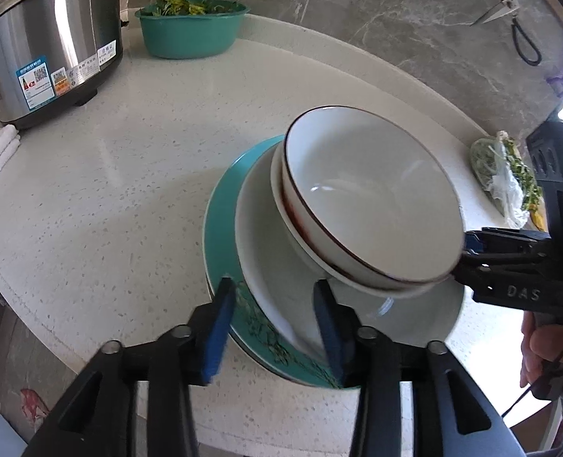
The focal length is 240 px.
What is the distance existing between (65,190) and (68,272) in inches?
3.37

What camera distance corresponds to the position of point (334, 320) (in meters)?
0.09

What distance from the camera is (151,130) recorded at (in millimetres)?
221

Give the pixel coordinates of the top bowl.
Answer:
(364, 208)

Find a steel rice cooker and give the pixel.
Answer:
(41, 47)

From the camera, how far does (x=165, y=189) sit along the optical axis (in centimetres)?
19.8

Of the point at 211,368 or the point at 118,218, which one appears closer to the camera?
the point at 211,368

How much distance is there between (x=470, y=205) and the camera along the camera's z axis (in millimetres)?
344

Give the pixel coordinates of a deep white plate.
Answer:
[264,256]

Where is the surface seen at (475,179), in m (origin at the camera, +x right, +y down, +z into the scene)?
(0.421, -0.106, 0.396)

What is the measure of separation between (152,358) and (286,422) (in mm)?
135

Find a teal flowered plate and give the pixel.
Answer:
[220, 224]

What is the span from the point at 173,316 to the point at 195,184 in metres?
0.12

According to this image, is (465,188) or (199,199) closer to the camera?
(199,199)

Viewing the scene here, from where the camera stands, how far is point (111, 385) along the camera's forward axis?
50mm

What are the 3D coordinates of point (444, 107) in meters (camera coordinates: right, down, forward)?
(0.345, -0.254, 0.384)

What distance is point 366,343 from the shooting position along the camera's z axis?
7.3 cm

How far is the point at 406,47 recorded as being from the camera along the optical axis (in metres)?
0.31

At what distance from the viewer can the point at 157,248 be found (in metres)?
0.17

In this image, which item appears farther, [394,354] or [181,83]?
[181,83]

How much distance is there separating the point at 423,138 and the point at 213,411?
1.619ft
